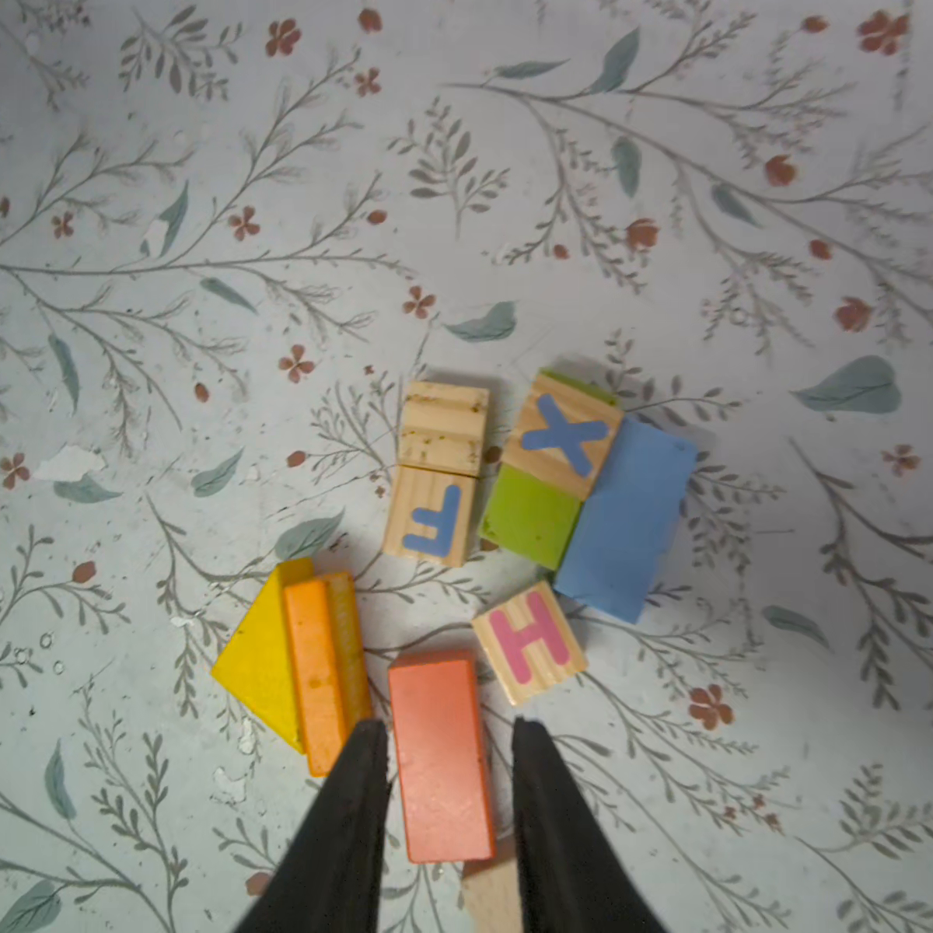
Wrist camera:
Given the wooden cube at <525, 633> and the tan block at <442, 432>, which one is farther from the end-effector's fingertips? the tan block
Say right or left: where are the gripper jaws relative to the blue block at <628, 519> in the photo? left
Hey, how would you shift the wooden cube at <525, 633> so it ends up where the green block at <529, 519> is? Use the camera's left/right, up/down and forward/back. right: 0.2 centimetres / up: 3.6 centimetres / forward: 0.3 centimetres
